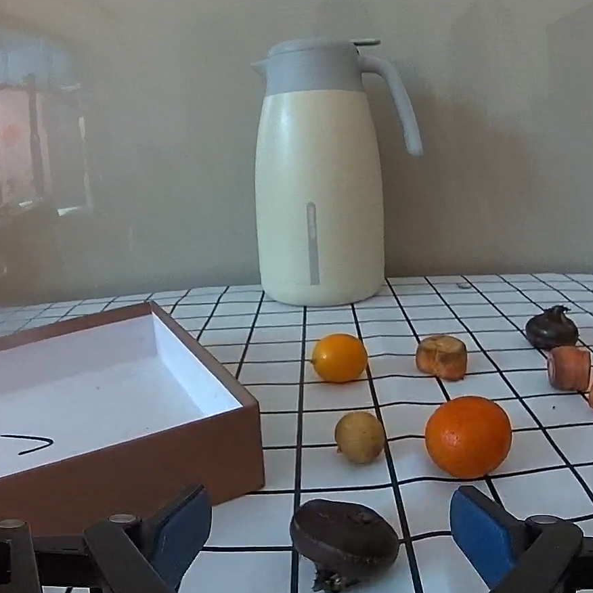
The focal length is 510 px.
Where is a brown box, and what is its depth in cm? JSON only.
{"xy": [66, 425], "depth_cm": 30.2}
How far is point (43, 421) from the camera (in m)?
0.30
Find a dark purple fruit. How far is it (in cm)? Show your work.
Position in the image: (348, 541)
Edge pixels: (303, 556), (384, 519)
Span in pixels = √((384 - 303)² + (556 - 519)²) = 89 px
Actual span ≈ 3.3 cm
Distance from the camera = focal length · actual span / span in pixels = 510 · 3.3 / 89 = 18.9 cm
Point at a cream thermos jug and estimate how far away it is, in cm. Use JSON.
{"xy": [318, 162], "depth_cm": 45.5}
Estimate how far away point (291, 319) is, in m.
0.48
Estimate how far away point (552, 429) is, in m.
0.28
